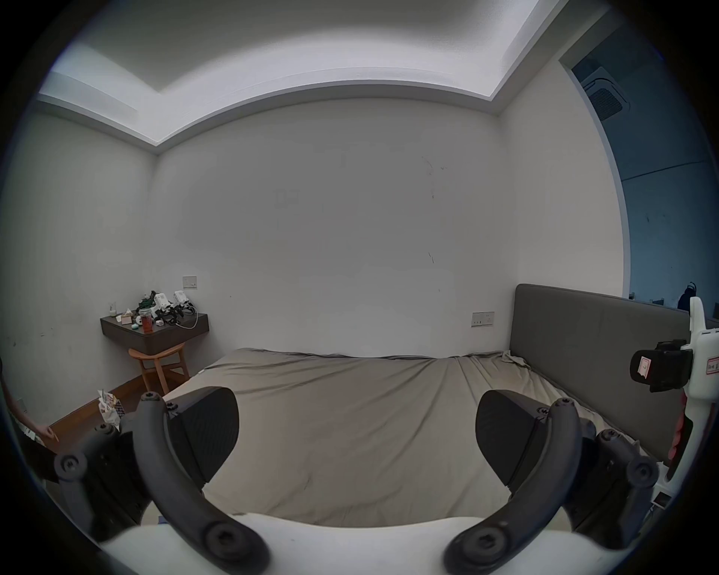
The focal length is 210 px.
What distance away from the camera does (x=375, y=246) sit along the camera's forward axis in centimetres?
126.9

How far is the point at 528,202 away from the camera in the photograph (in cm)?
106.1

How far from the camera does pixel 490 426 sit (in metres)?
0.072

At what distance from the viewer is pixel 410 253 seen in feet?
4.146

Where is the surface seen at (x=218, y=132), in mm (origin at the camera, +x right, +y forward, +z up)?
(-1207, 1219, 1333)

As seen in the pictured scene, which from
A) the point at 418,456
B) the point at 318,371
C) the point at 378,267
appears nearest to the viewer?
the point at 418,456

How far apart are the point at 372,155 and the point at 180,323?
1705mm

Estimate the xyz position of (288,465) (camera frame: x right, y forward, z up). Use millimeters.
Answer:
(-214, 470, -535)

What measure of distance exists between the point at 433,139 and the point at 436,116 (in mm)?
227

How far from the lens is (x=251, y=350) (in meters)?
1.342

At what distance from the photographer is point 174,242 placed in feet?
4.373

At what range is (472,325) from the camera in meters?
1.287

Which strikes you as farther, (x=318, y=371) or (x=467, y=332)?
(x=467, y=332)

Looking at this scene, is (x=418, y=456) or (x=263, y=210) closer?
(x=418, y=456)

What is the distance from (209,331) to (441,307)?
67.65 inches

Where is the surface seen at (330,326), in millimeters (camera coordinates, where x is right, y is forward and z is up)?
(-184, 1332, -243)

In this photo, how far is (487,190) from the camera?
1.189m

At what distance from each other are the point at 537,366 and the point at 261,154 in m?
2.286

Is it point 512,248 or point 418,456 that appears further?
point 512,248

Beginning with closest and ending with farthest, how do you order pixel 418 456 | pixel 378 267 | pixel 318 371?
pixel 418 456 < pixel 318 371 < pixel 378 267

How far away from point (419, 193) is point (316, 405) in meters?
1.302

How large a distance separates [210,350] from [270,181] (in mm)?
1384

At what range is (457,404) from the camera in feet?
2.559
